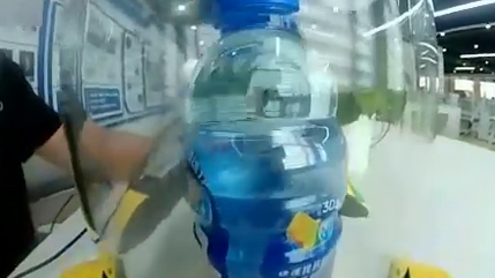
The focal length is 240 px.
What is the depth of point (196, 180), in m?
0.082
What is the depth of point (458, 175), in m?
0.417
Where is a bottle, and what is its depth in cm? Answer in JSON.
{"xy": [265, 145], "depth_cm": 7.6}
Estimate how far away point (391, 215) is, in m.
0.312
